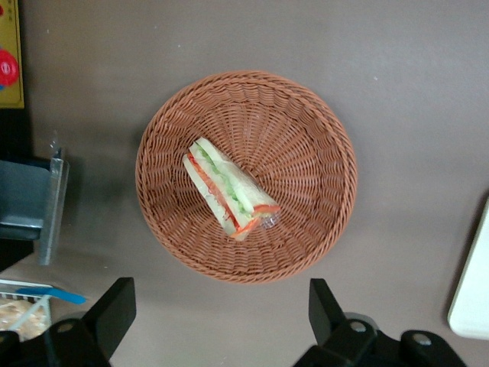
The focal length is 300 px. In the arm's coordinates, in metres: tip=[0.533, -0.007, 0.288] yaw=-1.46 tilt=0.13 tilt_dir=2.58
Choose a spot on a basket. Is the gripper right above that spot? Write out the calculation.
Basket: at (321, 145)
Where the gripper would land: (248, 188)
Error right in the picture ≈ 0.093 m
Error up in the picture ≈ 0.042 m
Picture right, in the arm's axes = (cos(yaw), sin(yaw)) = (cos(-1.46), sin(-1.46)) = (0.111, -0.994)
Picture up, in the arm's axes = (-sin(yaw), cos(yaw)) = (0.994, 0.111)
Move = error right · picture right + error up · picture up = 0.093 · (0.111, -0.994) + 0.042 · (0.994, 0.111) = (0.052, -0.088) m
New position = tip + move = (0.533, -0.007) + (0.052, -0.088) = (0.585, -0.095) m
Distance to move = √(0.052² + (-0.088)²) = 0.102 m
Lined up (within 0.02 m)? 0.102 ≥ 0.02, so no
